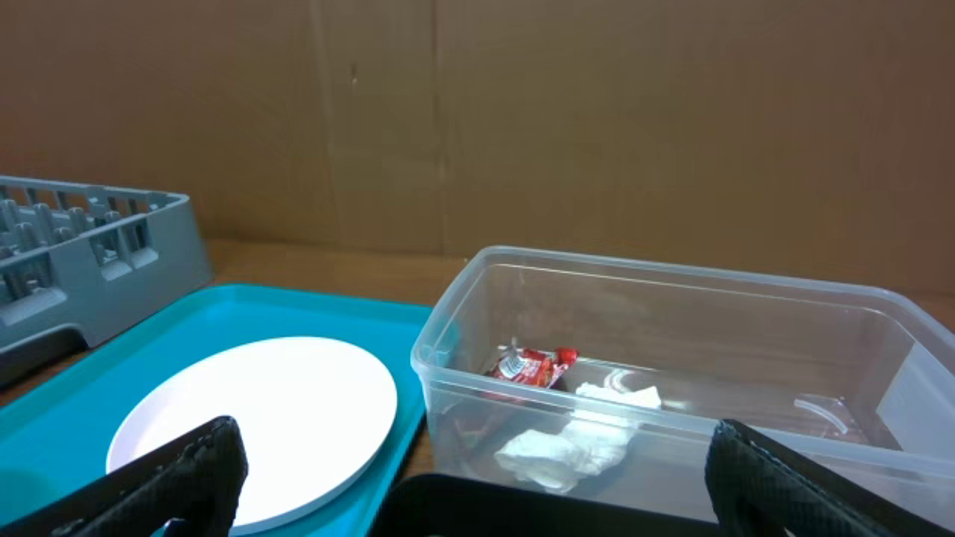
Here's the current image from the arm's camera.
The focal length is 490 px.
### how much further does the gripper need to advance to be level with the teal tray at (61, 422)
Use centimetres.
20.3 cm.

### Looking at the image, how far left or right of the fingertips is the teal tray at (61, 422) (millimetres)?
308 mm left.

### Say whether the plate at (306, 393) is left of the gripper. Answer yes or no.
Yes.

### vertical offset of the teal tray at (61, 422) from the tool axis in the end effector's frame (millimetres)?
183 mm down.

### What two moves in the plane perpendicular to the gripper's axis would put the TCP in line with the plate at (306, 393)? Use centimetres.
13.2 cm left / 17.6 cm down.

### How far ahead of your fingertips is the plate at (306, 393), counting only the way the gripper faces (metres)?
0.230 m.

